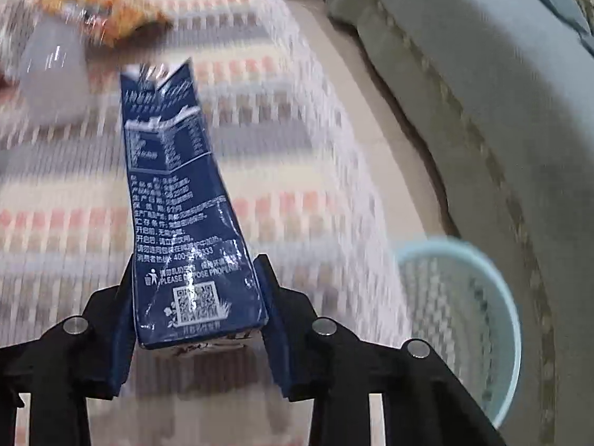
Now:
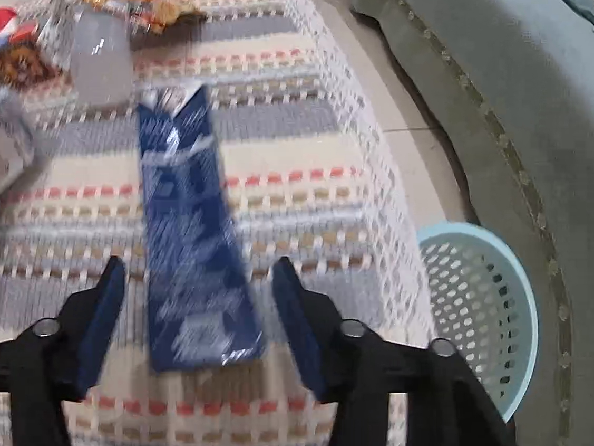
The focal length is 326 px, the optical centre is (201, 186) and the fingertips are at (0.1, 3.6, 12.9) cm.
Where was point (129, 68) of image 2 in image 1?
[84, 80]
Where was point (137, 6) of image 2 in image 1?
[96, 12]
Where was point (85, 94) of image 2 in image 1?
[37, 110]
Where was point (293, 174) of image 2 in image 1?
[261, 201]
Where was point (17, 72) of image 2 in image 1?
out of view
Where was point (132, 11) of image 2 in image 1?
[88, 17]
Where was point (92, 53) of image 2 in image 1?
[46, 63]
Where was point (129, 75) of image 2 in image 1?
[84, 87]
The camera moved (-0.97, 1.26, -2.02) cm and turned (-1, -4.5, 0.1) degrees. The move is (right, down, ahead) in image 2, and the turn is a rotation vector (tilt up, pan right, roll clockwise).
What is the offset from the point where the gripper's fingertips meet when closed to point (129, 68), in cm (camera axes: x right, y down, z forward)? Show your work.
In image 1: (84, 80)
Lens distortion: too large to triangulate
Estimated depth ≈ 22.4 cm
Right of the camera ≈ -5.3 cm
Down from the camera ≈ -8.6 cm
From the fingertips = (right, down, depth) - fingertips = (-5.3, -8.6, 22.4) - (0.1, 3.6, 12.9) = (-5.4, -12.2, 9.5) cm
If I closed now, would that point be between the fingertips? no
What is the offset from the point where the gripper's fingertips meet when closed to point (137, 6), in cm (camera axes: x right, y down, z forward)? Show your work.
In image 1: (96, 12)
Lens distortion: too large to triangulate
Estimated depth ≈ 22.5 cm
Right of the camera ≈ -5.0 cm
Down from the camera ≈ -14.2 cm
From the fingertips = (right, down, depth) - fingertips = (-5.0, -14.2, 22.5) - (0.1, 3.6, 12.9) = (-5.1, -17.8, 9.6) cm
If I closed now, would that point be between the fingertips? no
